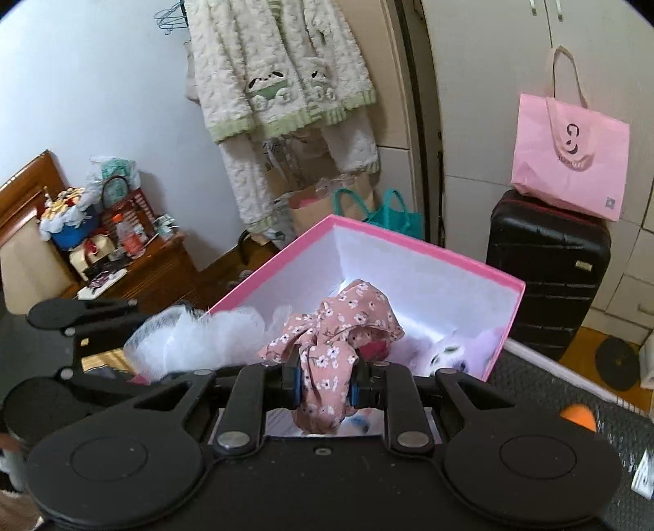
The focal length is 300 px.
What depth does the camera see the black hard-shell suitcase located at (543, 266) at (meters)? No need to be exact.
0.63 meters

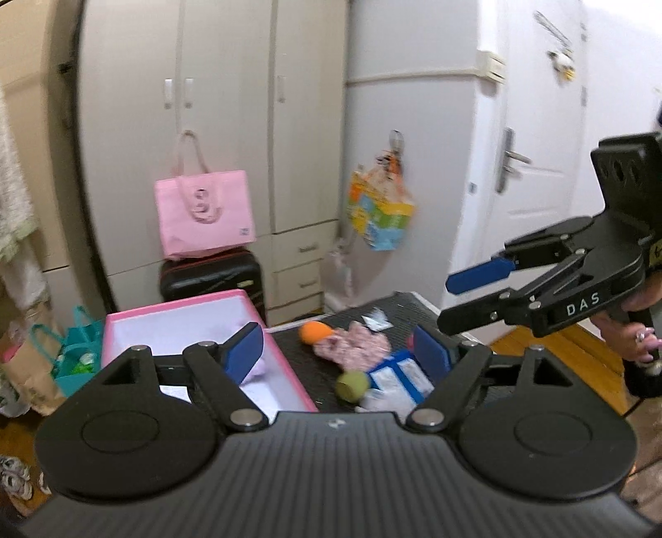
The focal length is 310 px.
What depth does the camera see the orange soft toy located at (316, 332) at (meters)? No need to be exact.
0.48 meters

